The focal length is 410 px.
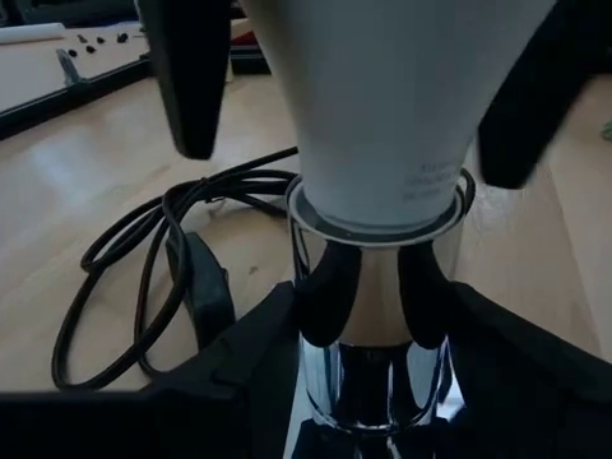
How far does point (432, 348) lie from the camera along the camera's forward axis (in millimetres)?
99

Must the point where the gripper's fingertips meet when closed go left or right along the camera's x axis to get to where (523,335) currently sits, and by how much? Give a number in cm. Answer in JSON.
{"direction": "right", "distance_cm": 2.2}

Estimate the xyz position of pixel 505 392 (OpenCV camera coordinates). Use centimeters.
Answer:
(3.6, 2.9, 7.2)

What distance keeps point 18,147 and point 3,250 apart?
0.19 metres

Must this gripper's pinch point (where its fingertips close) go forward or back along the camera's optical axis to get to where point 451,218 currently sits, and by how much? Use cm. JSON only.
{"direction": "back", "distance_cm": 2.8}

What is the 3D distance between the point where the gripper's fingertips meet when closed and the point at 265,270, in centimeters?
9.7

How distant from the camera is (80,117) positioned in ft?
1.45

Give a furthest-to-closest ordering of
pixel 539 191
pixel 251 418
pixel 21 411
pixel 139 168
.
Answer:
pixel 139 168, pixel 539 191, pixel 251 418, pixel 21 411

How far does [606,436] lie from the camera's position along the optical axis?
48 mm

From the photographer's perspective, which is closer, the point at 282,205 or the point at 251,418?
the point at 251,418

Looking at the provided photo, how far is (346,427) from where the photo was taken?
0.11 metres

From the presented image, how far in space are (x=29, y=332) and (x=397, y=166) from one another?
18.5 centimetres

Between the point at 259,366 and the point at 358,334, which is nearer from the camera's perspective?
the point at 259,366

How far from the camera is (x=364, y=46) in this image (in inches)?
2.09

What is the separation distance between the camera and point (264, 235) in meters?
0.22

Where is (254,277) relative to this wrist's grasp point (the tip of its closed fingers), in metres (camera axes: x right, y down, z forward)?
(-0.042, 0.002, 0.087)

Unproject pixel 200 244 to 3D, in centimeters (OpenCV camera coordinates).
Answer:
(-4.5, 0.6, 18.3)

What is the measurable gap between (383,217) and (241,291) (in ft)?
0.41

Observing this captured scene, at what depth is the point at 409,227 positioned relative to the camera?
7.8 centimetres

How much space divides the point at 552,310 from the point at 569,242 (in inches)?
1.95

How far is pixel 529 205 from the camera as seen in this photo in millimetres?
216

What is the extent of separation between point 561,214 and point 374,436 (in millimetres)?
163

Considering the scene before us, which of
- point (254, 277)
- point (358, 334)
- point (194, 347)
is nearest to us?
point (358, 334)

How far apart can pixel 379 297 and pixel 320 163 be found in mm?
30

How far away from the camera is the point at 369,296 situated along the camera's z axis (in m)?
0.08

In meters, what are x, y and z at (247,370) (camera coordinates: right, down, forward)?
(-0.009, 0.022, 0.065)

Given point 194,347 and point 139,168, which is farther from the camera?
point 139,168
